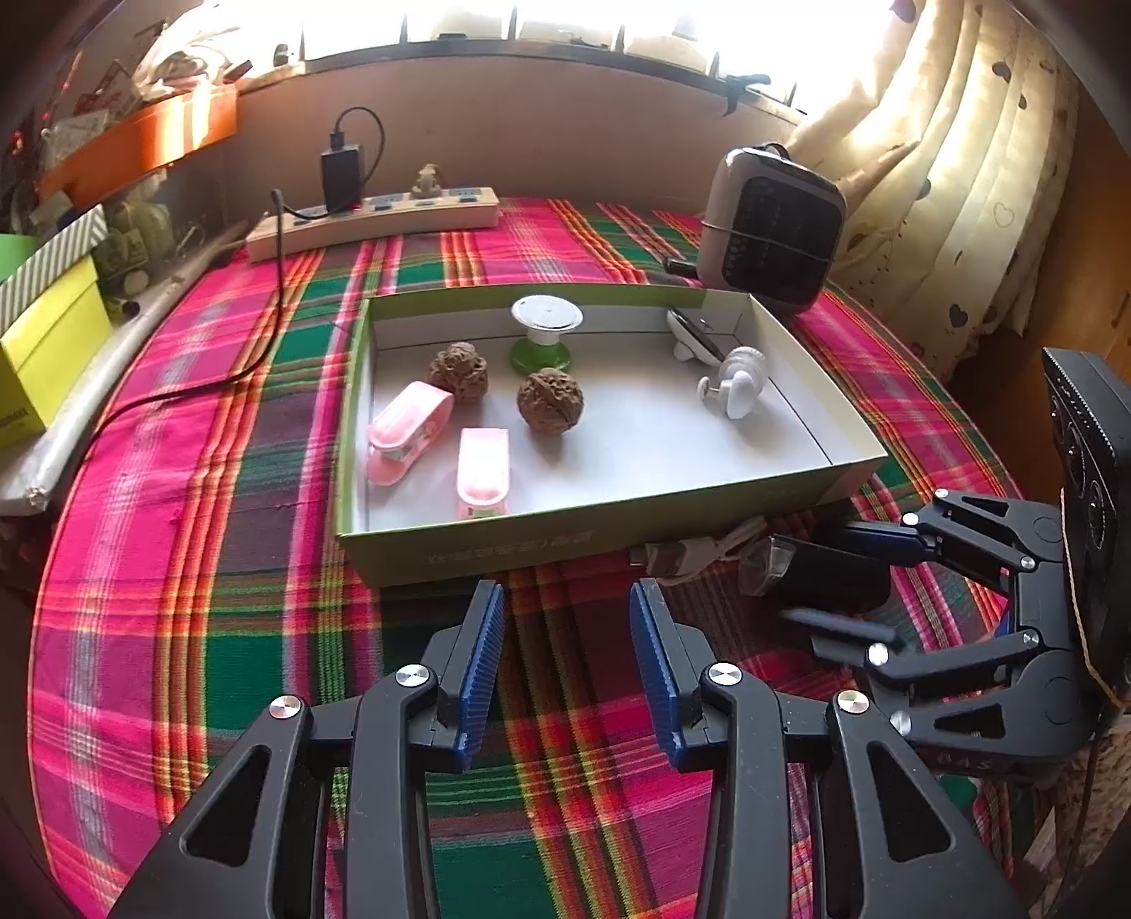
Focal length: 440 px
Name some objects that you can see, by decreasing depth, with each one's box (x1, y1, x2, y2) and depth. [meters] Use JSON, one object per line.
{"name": "wooden power strip", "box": [247, 187, 499, 262], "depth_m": 0.341}
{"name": "black power adapter", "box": [321, 127, 363, 213], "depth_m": 0.283}
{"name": "black grey speaker", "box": [696, 144, 847, 315], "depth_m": 0.263}
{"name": "white cable clip", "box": [698, 346, 768, 420], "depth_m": 0.206}
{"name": "green white round stand", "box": [510, 295, 583, 375], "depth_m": 0.200}
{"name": "green white cardboard tray", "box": [335, 284, 886, 587], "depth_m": 0.195}
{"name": "brown walnut", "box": [426, 341, 488, 403], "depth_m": 0.181}
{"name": "brown walnut", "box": [517, 368, 584, 434], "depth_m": 0.181}
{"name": "pink plastic clip", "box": [367, 381, 454, 486], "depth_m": 0.160}
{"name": "pink plastic clip", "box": [457, 428, 510, 519], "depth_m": 0.146}

